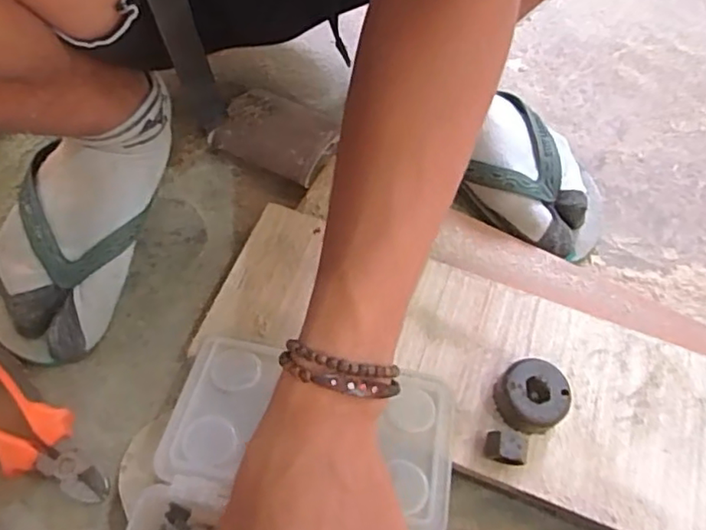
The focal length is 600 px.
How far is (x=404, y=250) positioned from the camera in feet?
0.88

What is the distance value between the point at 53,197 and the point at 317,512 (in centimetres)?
30.4

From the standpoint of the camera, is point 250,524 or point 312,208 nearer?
point 250,524

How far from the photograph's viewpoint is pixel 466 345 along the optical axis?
0.40 m

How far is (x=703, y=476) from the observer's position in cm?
37.0

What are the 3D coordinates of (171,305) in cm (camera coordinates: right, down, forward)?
(-13.8, 3.0, 44.7)

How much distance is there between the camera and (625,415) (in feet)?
1.26

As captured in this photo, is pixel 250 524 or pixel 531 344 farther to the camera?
pixel 531 344

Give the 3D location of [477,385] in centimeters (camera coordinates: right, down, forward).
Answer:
(7.9, 7.7, 39.1)

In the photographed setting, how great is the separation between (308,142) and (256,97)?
7.6cm

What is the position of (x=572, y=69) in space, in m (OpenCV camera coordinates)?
(0.215, -0.193, 0.584)

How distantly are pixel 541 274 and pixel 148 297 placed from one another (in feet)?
0.97

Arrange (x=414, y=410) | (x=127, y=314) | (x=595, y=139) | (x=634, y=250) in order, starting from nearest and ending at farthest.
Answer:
1. (x=414, y=410)
2. (x=127, y=314)
3. (x=634, y=250)
4. (x=595, y=139)

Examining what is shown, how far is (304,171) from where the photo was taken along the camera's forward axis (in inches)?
18.65

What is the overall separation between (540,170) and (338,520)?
1.036 feet

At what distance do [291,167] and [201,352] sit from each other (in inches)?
6.79

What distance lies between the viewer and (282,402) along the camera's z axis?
0.882ft

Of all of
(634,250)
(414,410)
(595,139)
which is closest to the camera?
(414,410)

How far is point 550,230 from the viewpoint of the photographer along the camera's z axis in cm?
45.9

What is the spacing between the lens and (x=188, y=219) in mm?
483

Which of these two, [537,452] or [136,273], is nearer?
[537,452]

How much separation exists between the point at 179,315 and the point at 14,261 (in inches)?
4.76

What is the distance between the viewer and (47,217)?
41.8 cm
